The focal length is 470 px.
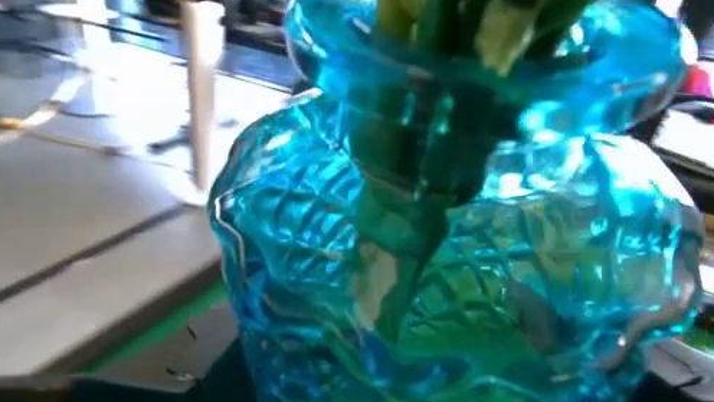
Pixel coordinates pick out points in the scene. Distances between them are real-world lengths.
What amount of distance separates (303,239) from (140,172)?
106.93 inches

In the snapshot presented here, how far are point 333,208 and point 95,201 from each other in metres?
2.485

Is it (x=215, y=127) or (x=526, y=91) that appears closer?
(x=526, y=91)

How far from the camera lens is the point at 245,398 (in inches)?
2.98

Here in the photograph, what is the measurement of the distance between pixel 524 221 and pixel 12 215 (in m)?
2.506

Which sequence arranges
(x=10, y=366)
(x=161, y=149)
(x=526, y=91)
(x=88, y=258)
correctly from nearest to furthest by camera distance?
(x=526, y=91)
(x=10, y=366)
(x=88, y=258)
(x=161, y=149)

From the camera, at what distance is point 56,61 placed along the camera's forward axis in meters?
3.648

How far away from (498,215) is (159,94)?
3803 mm

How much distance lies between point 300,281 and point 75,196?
2.550 m

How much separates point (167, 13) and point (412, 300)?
2.484m

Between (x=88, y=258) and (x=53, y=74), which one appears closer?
(x=88, y=258)

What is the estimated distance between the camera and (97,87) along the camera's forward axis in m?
3.463

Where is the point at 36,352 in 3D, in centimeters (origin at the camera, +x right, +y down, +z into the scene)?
(-100.9, 47.6, 143.3)

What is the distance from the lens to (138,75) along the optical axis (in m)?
3.685

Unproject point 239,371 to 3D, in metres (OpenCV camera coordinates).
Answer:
(-0.019, 0.027, 0.073)

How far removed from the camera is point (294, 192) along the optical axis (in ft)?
0.217

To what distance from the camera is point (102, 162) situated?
8.414ft

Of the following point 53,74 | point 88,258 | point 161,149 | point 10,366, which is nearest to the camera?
point 10,366

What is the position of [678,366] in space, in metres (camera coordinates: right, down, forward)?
(0.044, 0.023, 0.063)

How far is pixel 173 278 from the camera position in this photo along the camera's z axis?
1.817 m

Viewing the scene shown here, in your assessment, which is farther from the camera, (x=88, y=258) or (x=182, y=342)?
(x=88, y=258)

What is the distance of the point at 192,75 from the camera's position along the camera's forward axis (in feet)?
6.615

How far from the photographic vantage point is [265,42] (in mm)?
2250
